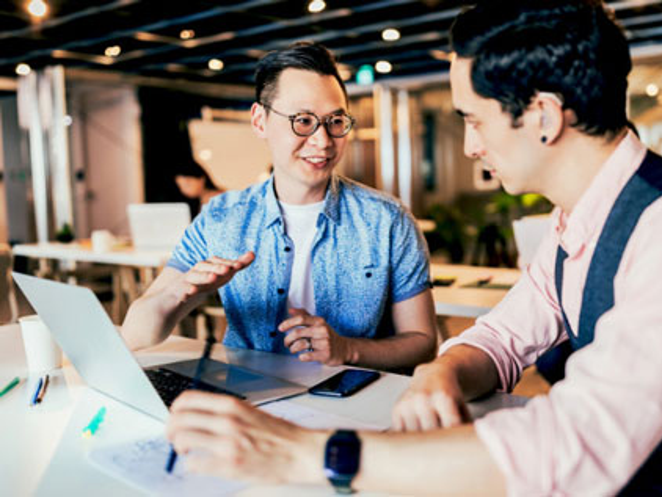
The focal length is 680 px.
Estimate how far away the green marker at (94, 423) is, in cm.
124.3
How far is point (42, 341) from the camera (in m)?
1.69
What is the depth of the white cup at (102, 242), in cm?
552.7
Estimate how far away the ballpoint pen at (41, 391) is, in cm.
150.8
